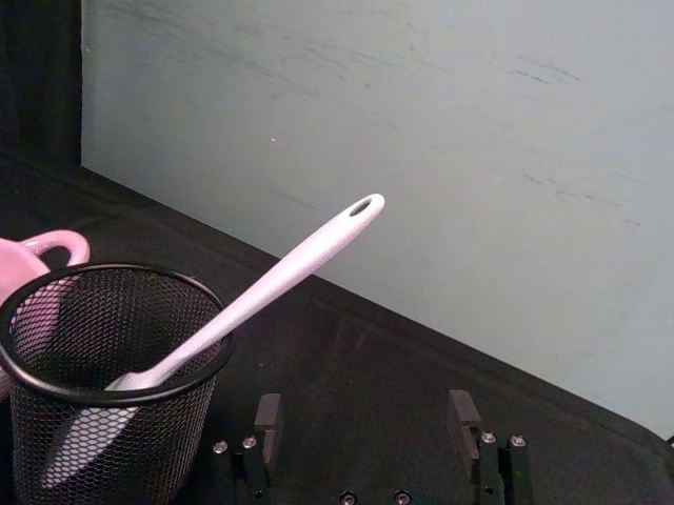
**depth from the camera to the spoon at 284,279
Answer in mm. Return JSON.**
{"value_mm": 178}

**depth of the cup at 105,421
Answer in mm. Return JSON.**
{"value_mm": 147}

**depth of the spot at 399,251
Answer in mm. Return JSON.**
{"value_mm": 739}

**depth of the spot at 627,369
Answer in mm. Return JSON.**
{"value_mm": 693}

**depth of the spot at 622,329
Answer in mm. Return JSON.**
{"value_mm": 672}

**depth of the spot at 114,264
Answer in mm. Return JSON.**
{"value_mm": 212}

